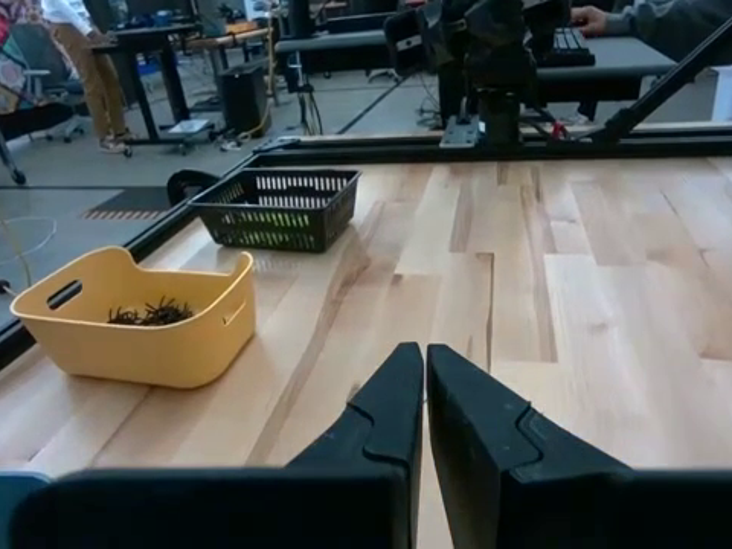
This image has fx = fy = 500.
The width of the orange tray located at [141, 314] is 16 cm.
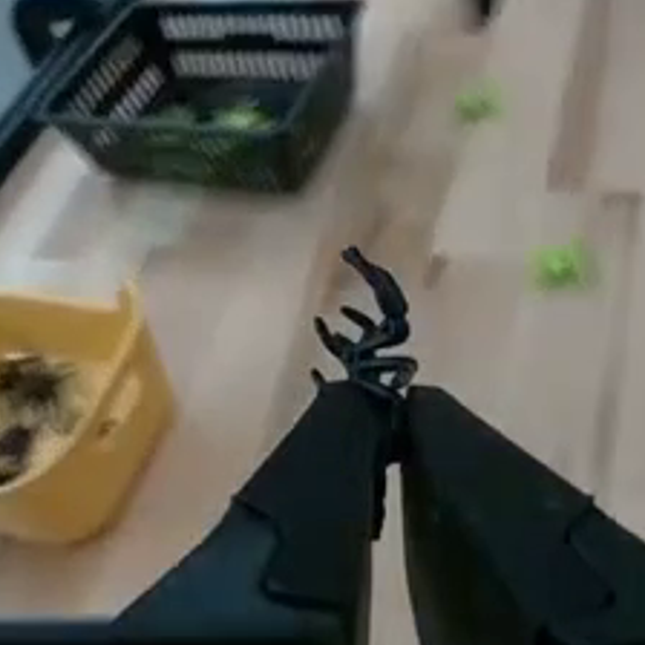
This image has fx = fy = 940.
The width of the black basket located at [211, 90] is 16 cm.
